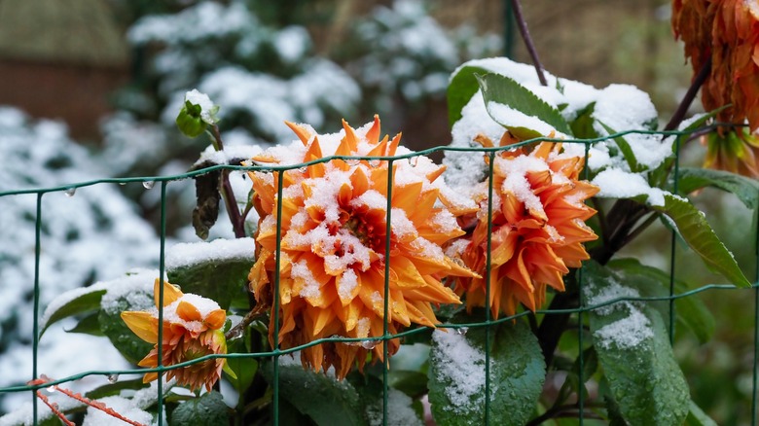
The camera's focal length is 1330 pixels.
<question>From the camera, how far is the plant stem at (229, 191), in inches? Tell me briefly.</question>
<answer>The depth is 31.9 in.</answer>
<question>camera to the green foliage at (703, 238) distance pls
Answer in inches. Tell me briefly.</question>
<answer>It's roughly 31.6 in from the lens.</answer>
